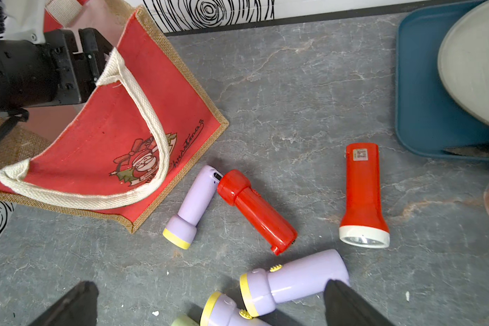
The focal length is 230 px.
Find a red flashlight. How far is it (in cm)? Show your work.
Location: (233, 188)
Edge pixels: (247, 219), (266, 201)
Apparent size = sqrt((266 - 247)**2 + (219 - 201)**2) = 26 px
True size ~ 3.4 cm
Depth = focal length * true size / apparent size = 230 * 3.4 / 26 = 30.1 cm
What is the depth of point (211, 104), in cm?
38.6
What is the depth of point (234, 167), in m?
0.389
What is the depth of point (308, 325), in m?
0.279
